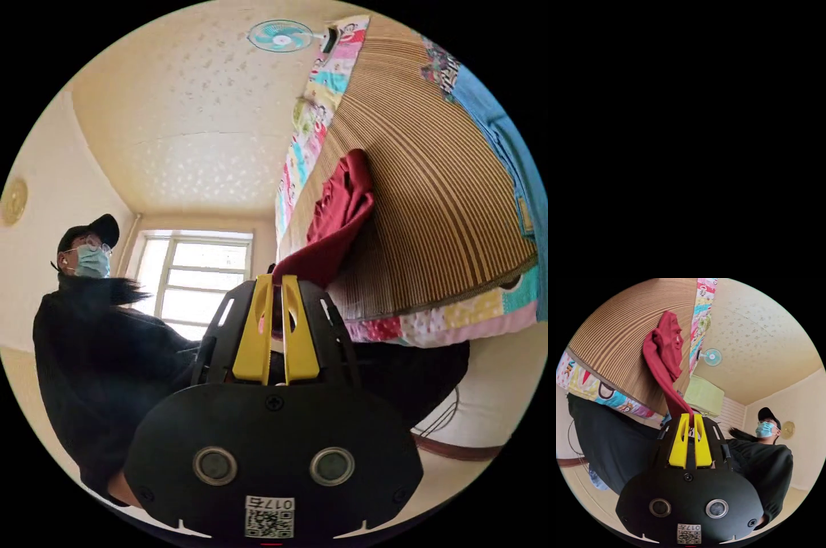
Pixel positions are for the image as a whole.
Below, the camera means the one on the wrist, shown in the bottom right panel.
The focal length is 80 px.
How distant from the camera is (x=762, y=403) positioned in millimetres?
2010

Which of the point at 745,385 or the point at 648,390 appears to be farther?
the point at 745,385

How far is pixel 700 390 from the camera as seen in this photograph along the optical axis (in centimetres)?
234.8

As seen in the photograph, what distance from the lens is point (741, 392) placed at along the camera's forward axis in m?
2.272

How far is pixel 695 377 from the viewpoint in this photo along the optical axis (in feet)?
7.625

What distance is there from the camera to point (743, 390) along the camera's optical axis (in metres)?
2.146

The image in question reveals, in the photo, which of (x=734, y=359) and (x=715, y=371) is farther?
(x=715, y=371)

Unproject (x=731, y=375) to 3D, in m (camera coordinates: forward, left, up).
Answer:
(1.825, -1.059, 1.001)

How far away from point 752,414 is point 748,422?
0.338m

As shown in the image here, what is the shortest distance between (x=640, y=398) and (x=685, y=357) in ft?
2.298

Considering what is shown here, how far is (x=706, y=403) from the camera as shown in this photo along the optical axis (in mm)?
2393

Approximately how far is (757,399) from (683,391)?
8.531 ft

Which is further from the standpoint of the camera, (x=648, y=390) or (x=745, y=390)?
(x=745, y=390)

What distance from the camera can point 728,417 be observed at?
276.8cm

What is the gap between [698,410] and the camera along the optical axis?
2.592 metres

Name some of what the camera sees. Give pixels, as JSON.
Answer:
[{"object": "dark red long-sleeve garment", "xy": [664, 351]}, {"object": "brown ribbed bamboo mat", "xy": [626, 334]}]

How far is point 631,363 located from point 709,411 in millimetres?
2374

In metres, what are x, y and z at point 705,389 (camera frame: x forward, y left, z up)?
(2.386, -0.456, 0.732)
